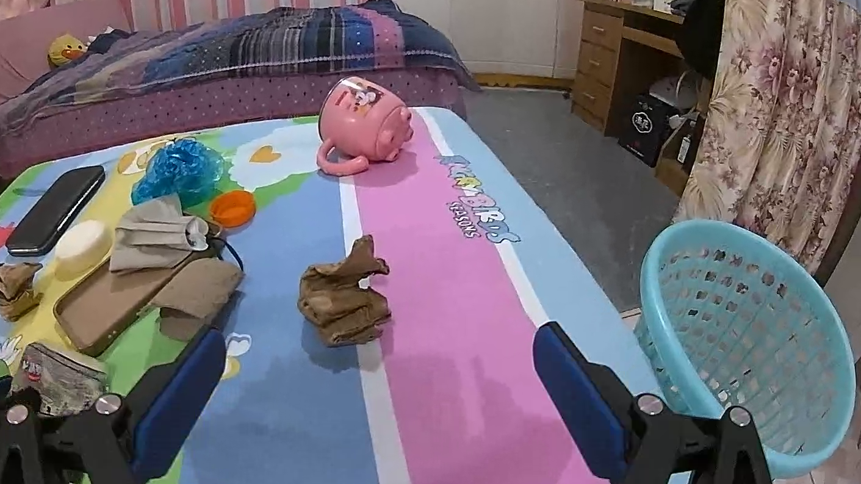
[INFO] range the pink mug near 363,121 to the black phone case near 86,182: 13.0 inches
